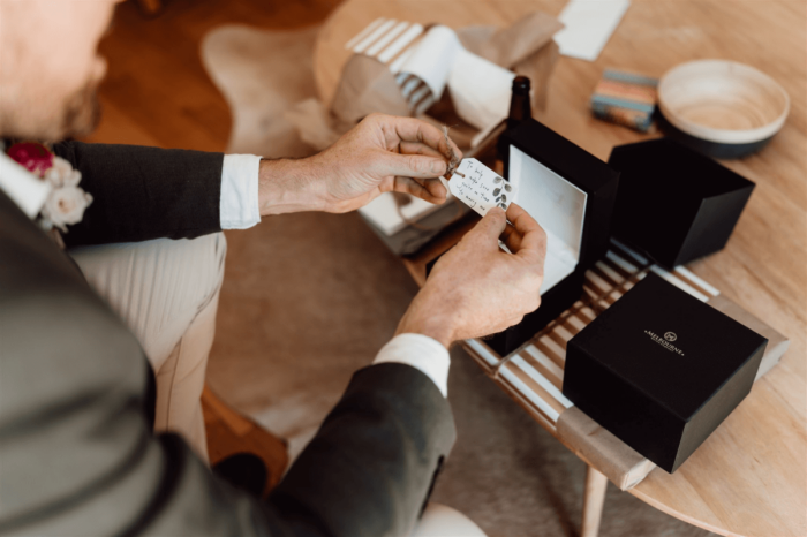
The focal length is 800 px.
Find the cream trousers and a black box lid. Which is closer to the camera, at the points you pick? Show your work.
Cream trousers: pixel (165, 316), depth ≈ 75.7 cm
Black box lid: pixel (669, 345), depth ≈ 63.7 cm
Comparison: 63.7 < 75.7
Closer to the camera: black box lid
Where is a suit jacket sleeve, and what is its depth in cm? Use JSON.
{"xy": [144, 193], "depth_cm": 76.4}
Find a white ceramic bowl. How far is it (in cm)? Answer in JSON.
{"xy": [723, 104], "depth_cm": 90.8}
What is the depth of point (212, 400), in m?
1.06
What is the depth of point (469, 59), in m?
0.96
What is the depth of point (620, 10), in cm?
106.5
